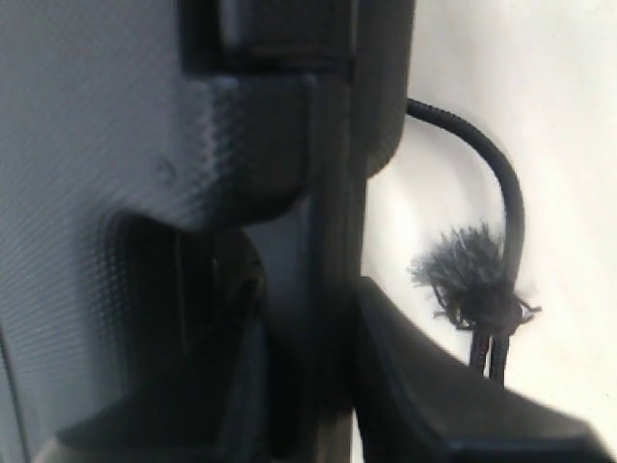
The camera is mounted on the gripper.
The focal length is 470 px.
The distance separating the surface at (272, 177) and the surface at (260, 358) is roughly 3cm.
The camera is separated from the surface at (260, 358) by 8cm.
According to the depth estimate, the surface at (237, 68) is 6cm from the camera.
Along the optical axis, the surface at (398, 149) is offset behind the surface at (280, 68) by 14cm.
